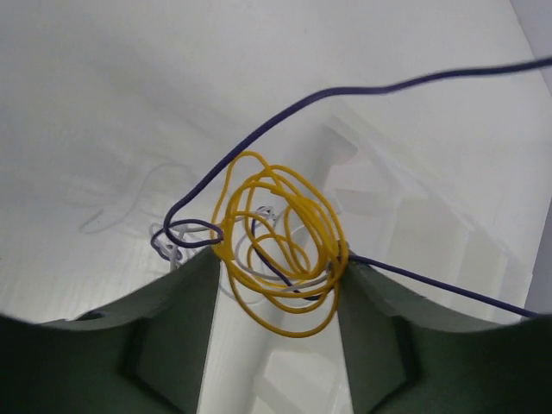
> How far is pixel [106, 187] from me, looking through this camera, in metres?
Pixel [106, 187] sits about 0.180 m away.
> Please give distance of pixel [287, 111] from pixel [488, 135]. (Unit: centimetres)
Around 29.9 cm, point to point.
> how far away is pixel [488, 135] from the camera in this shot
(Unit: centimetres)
40.3 cm from the camera.
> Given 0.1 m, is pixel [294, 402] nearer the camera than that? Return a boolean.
false
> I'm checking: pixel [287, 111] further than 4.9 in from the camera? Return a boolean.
true
